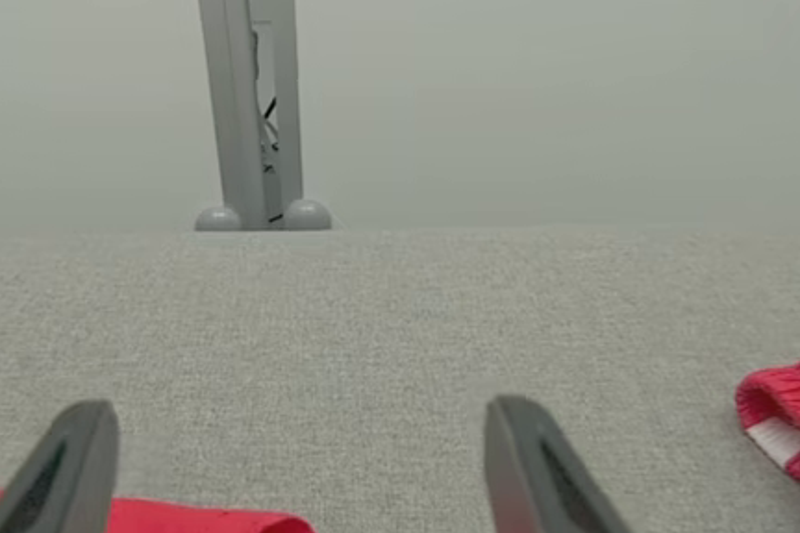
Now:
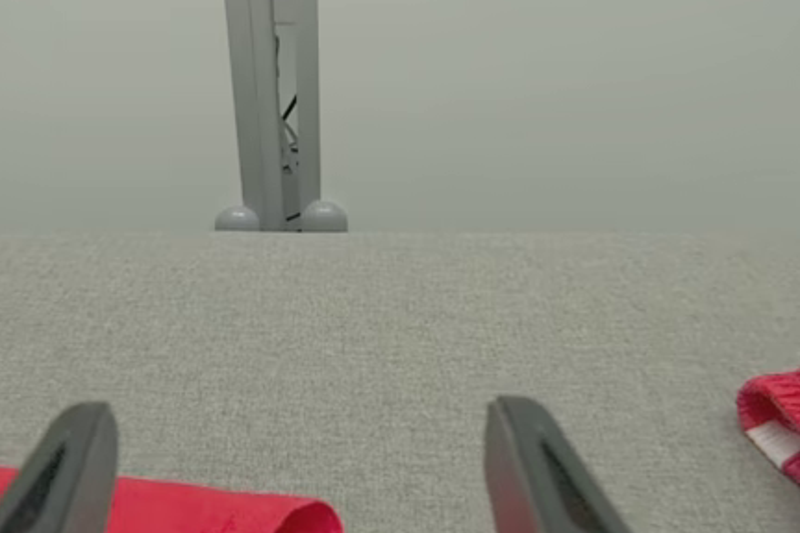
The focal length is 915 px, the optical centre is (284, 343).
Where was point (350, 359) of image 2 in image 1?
[329, 363]
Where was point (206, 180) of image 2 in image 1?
[184, 180]
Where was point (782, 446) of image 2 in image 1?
[784, 445]
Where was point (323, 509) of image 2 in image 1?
[298, 525]
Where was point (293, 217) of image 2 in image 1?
[276, 217]
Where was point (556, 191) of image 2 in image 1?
[543, 184]
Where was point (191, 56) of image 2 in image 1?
[166, 53]
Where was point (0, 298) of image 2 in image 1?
out of view
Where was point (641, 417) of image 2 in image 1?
[635, 416]
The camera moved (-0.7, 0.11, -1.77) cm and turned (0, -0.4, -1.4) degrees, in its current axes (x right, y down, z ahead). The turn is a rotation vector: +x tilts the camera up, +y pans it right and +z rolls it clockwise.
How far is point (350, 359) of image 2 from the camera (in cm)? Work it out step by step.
Match in image 1: (329, 363)
Lens distortion: small
Corrected for the turn = (329, 363) rotated by (0, 0.4, 1.4) degrees = (335, 364)
Parallax in x = 335 - 350 = -15 px
Pixels from centre = 335 - 284 = 51 px
Depth = (focal length * move right - pixels from centre * move ahead) / parallax = (915 * (-0.7) - 51 * (-1.77)) / (-15) = (-640.5 - (-90.27)) / (-15) = -550.23 / (-15) = 36.7 cm
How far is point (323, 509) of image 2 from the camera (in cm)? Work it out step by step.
Match in image 1: (298, 525)
Lens distortion: small
Corrected for the turn = (298, 525) rotated by (0, 0.4, 1.4) degrees = (300, 525)
Parallax in x = 300 - 323 = -23 px
Pixels from centre = 300 - 284 = 16 px
Depth = (focal length * move right - pixels from centre * move ahead) / parallax = (915 * (-0.7) - 16 * (-1.77)) / (-23) = (-640.5 - (-28.32)) / (-23) = -612.18 / (-23) = 26.6 cm
